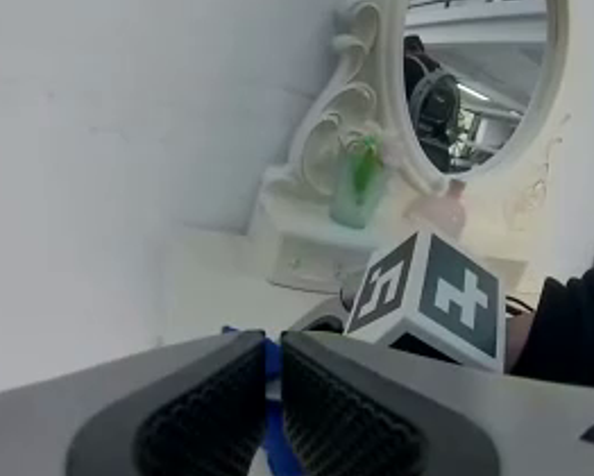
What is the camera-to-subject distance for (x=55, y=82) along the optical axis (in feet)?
1.343

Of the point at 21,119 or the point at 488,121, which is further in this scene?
the point at 488,121

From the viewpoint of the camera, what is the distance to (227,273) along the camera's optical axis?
466mm

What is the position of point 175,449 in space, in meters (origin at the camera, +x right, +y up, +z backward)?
(-0.027, -0.049, -0.073)

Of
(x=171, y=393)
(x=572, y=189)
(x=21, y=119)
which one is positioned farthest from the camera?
(x=572, y=189)

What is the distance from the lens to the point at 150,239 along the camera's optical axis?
55.7 cm

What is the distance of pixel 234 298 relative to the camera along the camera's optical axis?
16.58 inches

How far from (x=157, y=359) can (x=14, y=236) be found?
59.2 centimetres

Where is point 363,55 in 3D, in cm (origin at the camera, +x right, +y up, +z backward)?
(10.4, 27.3, -46.3)

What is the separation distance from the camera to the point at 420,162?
57.4 centimetres

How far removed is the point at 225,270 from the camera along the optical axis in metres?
0.470

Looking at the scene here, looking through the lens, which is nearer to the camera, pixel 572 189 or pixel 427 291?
pixel 427 291

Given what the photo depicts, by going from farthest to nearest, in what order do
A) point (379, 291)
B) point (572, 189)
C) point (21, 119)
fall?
1. point (572, 189)
2. point (21, 119)
3. point (379, 291)

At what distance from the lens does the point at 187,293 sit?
1.303 ft

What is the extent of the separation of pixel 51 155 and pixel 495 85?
851 mm

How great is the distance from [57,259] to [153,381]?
584mm

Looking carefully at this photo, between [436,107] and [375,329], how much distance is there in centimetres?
55.1

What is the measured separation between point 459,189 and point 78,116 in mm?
637

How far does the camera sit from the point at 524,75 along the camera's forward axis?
0.634 meters

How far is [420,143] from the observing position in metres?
0.601

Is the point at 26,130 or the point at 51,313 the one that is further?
the point at 51,313

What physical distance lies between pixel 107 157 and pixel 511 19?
32.78 inches

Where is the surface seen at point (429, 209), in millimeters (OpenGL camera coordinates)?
(235, 45, -588)
